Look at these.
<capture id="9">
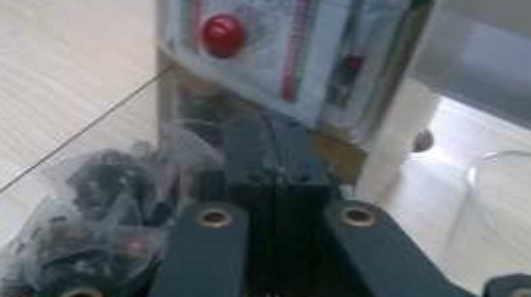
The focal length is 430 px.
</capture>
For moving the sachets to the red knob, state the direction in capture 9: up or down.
Up.

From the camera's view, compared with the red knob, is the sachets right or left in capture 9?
Left.

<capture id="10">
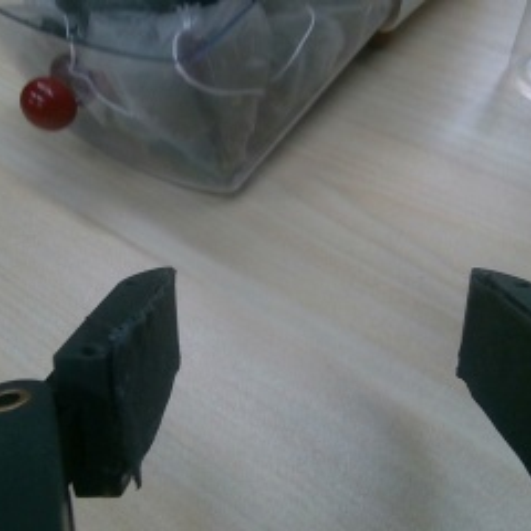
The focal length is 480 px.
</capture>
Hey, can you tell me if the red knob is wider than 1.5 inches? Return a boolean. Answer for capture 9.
False

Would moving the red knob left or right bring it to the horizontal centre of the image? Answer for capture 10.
Right.

